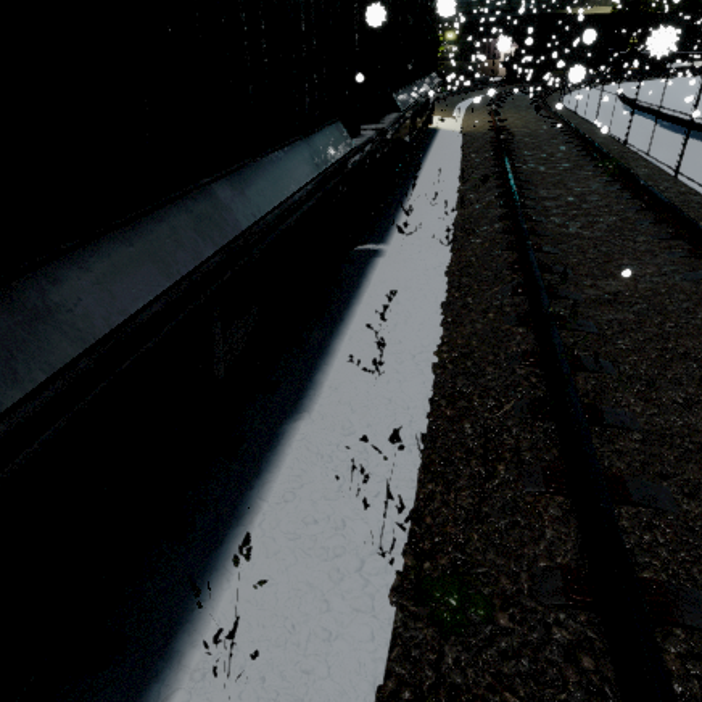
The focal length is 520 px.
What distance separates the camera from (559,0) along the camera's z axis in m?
52.6

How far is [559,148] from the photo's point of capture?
533 inches

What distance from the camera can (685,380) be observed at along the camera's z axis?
4.01 metres

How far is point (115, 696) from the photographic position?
1.94 m

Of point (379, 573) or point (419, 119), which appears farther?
point (419, 119)

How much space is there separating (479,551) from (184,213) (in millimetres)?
2181

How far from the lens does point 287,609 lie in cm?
236

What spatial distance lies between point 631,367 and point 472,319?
1.44 metres

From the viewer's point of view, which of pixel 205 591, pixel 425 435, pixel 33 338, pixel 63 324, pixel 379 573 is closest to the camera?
pixel 33 338

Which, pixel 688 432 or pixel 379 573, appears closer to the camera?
pixel 379 573

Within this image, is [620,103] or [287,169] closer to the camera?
[287,169]

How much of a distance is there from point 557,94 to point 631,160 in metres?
22.3

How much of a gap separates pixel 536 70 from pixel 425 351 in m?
44.0

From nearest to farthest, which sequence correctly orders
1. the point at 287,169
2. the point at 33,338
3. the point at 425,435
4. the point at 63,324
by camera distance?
the point at 33,338 < the point at 63,324 < the point at 287,169 < the point at 425,435

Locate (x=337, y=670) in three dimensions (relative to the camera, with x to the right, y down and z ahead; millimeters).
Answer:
(-61, 1379, 2158)

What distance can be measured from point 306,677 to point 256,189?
7.89ft

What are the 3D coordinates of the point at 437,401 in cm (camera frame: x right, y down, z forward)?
(65, 39, 393)

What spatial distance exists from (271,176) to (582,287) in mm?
3895

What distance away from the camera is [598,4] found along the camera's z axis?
5207 centimetres

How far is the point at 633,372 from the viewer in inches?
162

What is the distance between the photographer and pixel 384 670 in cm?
217

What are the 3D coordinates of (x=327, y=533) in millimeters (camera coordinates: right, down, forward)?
(-130, 997, 2753)

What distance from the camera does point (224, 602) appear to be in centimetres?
233
